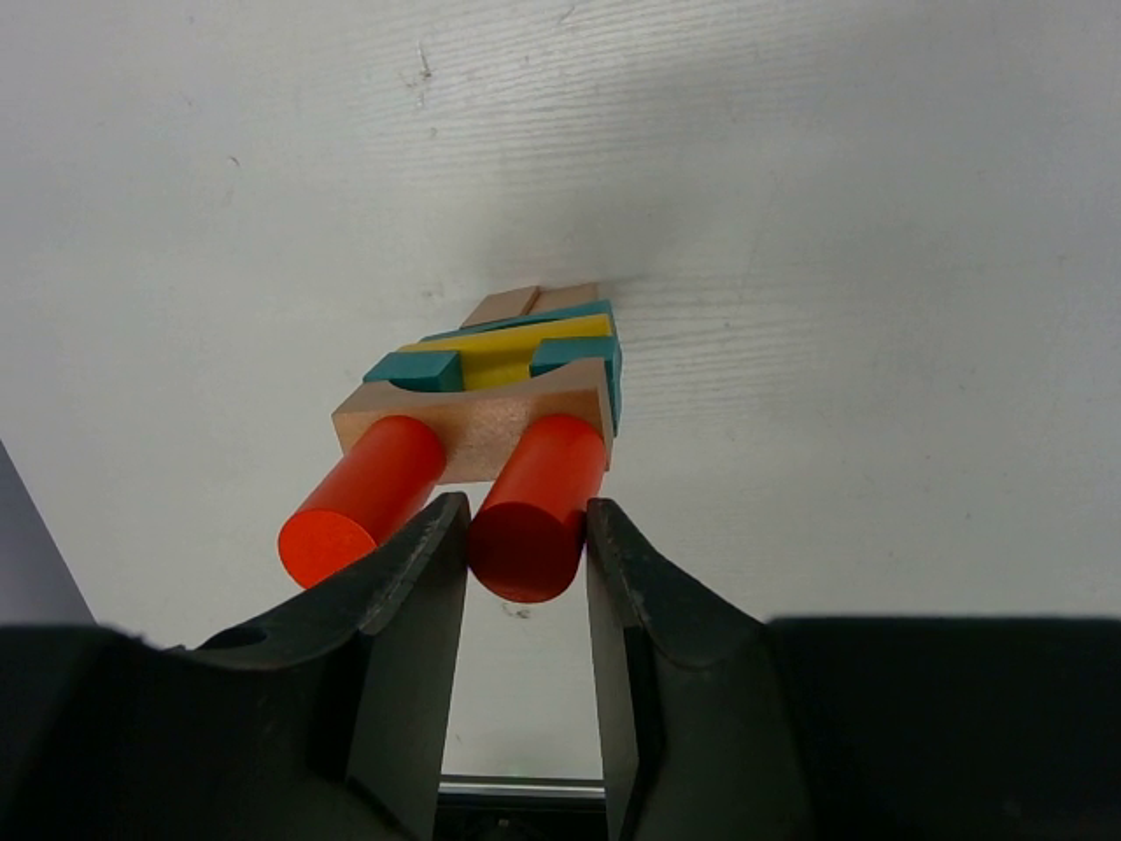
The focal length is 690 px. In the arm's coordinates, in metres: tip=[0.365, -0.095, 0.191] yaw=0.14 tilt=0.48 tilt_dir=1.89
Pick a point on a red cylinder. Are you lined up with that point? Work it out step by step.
Red cylinder: at (528, 530)
Where the gripper would land: (528, 509)
Gap right in the image ≈ 0.001 m
Gap up in the image ≈ 0.003 m
Image right, in the arm's axes = (cos(yaw), sin(yaw)) = (cos(0.14), sin(0.14)) = (0.990, 0.140)
Image up, in the arm's axes = (-sin(yaw), cos(yaw)) = (-0.140, 0.990)
Move = gap right × image right + gap up × image up = 0.001 × (0.990, 0.140) + 0.003 × (-0.140, 0.990) = (0.001, 0.003) m
New position = tip + move = (0.365, -0.095) + (0.001, 0.003) = (0.366, -0.092) m
Length of the move = √(0.001² + 0.003²) = 0.003 m
Lined up (within 0.02 m)? 0.003 < 0.02, so yes
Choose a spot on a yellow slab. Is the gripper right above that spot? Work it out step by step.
Yellow slab: at (496, 358)
Where the gripper would land: (528, 509)
Gap right in the image ≈ -0.022 m
Gap up in the image ≈ 0.006 m
Image right, in the arm's axes = (cos(yaw), sin(yaw)) = (cos(0.14), sin(0.14)) = (0.990, 0.140)
Image up, in the arm's axes = (-sin(yaw), cos(yaw)) = (-0.140, 0.990)
Move = gap right × image right + gap up × image up = -0.022 × (0.990, 0.140) + 0.006 × (-0.140, 0.990) = (-0.023, 0.003) m
New position = tip + move = (0.365, -0.095) + (-0.023, 0.003) = (0.342, -0.092) m
Length of the move = √((-0.023)² + 0.003²) = 0.023 m
Lined up (within 0.02 m)? 0.023 ≥ 0.02, so no
